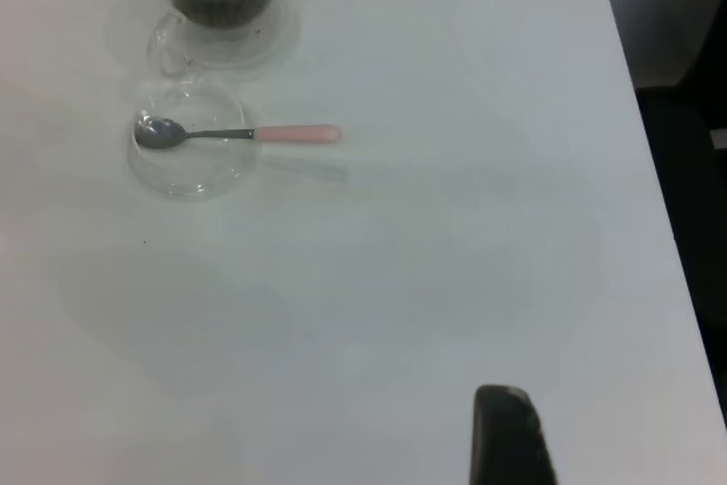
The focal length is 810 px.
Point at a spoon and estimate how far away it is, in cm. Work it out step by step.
Location: (157, 133)
Edge pixels: (135, 132), (340, 132)
Size in pixels = 340 - 135 = 205 px
Physical size ≈ 13.6 cm
Depth = focal length · physical size / size in pixels = 810 · 13.6 / 205 = 53.7 cm
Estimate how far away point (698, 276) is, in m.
0.687
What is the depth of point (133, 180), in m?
0.524
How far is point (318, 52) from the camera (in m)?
0.584
